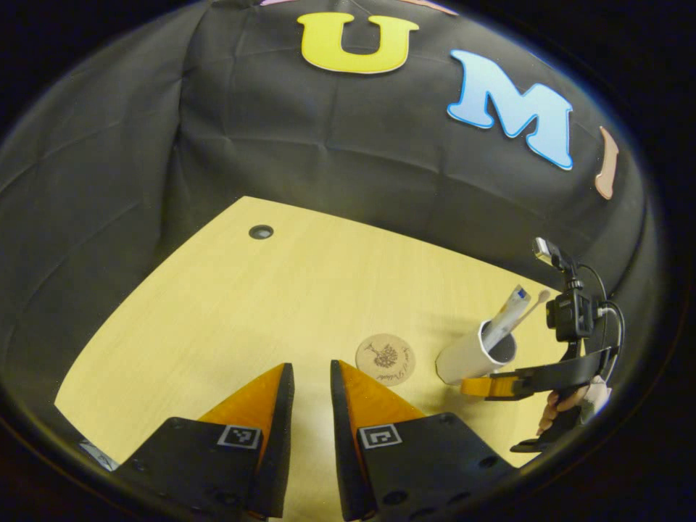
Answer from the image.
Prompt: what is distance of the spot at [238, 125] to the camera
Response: 54.4 cm

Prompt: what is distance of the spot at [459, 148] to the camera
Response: 48.6 cm

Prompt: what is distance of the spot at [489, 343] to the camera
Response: 24.4 cm

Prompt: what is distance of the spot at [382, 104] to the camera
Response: 46.0 cm

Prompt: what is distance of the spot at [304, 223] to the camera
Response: 54.5 cm

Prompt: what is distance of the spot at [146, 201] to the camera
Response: 54.0 cm

